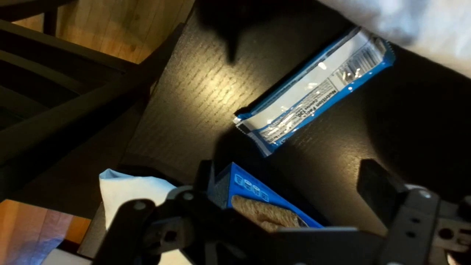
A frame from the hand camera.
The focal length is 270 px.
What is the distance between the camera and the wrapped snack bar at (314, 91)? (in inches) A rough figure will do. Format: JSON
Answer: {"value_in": 9}
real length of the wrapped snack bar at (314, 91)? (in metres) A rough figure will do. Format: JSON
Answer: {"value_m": 0.14}
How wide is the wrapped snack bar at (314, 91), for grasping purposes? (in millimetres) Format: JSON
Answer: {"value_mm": 42}
